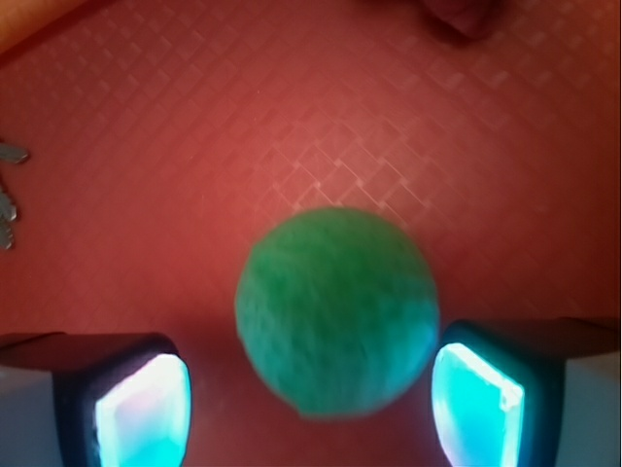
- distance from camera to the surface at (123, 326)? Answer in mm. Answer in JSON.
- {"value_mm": 106}
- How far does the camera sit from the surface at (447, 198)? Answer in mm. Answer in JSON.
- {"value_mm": 87}
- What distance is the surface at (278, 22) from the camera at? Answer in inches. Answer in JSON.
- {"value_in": 3.8}
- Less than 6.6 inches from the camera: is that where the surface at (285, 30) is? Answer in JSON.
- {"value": true}
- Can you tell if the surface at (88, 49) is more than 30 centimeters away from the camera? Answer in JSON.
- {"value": false}
